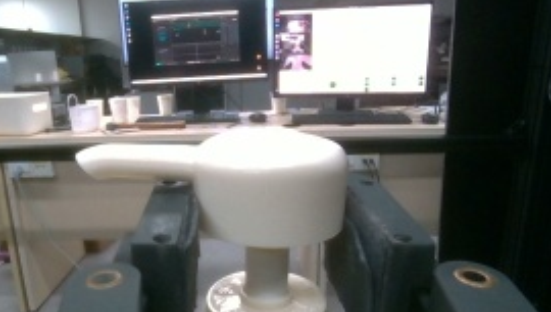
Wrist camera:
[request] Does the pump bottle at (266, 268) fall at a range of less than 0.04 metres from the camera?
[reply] no
